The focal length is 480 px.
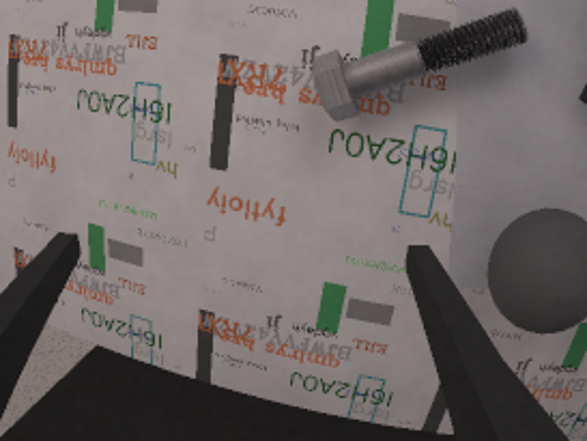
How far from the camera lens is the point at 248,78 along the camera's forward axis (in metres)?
0.265

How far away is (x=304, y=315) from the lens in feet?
1.017

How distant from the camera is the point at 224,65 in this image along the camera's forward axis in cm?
26.5

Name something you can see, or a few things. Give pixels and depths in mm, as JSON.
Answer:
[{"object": "bolt", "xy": [409, 61], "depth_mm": 219}, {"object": "ball", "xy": [547, 272], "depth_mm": 203}]

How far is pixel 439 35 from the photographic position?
0.215 m

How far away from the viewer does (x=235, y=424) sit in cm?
53.5

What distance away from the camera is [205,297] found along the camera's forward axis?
32.2 cm
